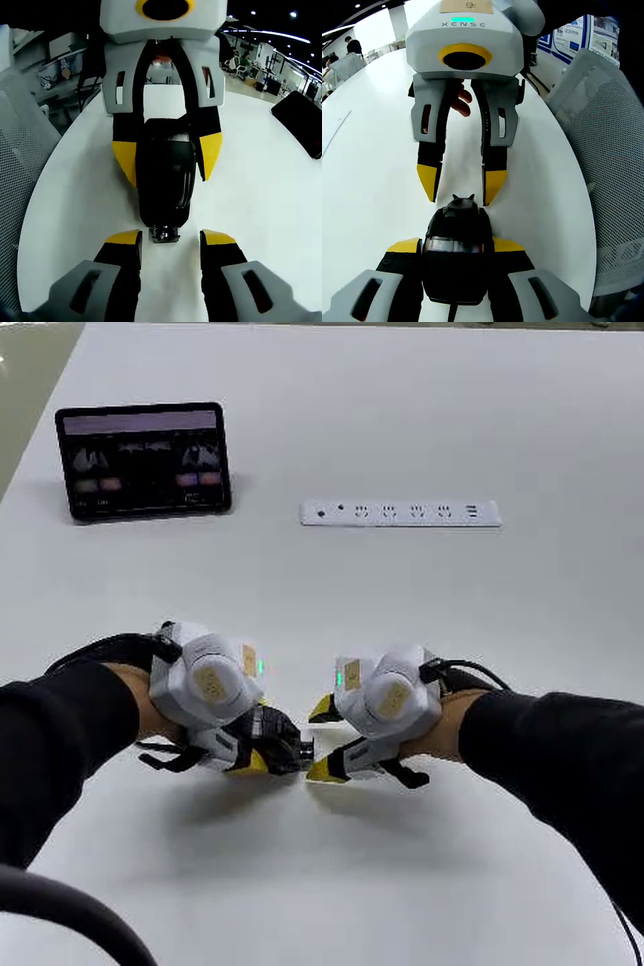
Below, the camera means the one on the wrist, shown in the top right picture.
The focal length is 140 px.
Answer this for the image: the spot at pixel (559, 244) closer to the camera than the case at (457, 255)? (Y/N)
N
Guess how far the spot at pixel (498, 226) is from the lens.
15.5 cm
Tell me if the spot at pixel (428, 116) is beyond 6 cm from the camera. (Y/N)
Y
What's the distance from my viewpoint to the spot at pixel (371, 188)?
16.4 cm
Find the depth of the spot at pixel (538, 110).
30.3 cm
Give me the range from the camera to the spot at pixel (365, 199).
15.4 cm
